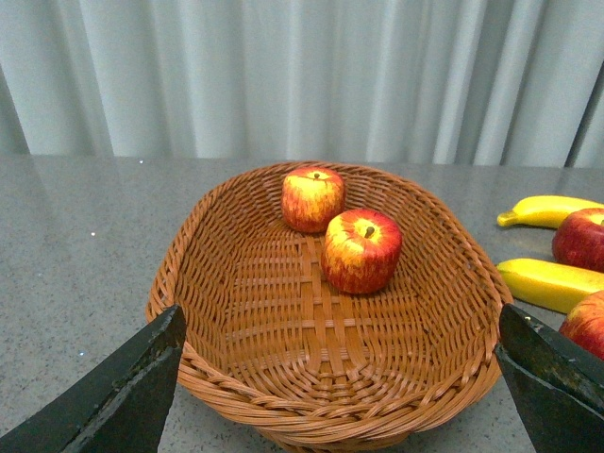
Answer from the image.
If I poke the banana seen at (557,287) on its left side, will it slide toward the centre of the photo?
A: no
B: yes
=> A: no
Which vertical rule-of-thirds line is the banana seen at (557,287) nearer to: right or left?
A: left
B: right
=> B: right
